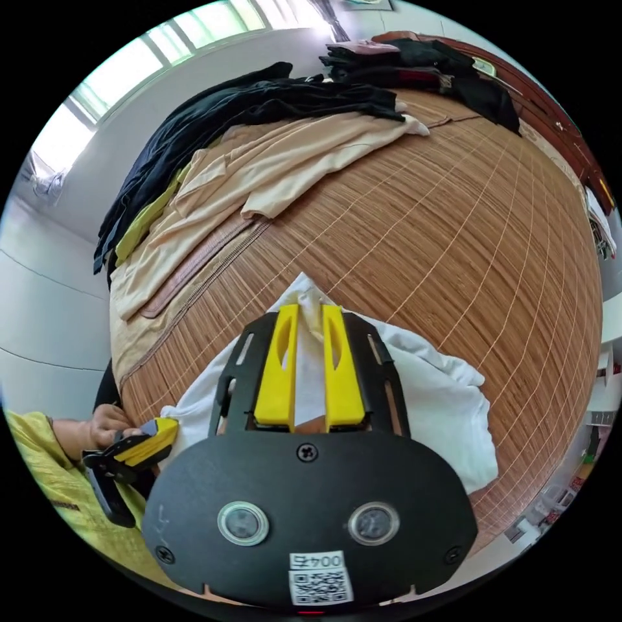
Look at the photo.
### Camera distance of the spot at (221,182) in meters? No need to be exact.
0.37 m

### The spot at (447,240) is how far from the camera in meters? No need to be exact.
0.27 m

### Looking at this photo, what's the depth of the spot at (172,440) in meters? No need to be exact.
0.25 m

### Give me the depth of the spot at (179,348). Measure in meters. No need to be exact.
0.33 m

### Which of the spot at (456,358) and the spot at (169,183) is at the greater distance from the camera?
the spot at (169,183)

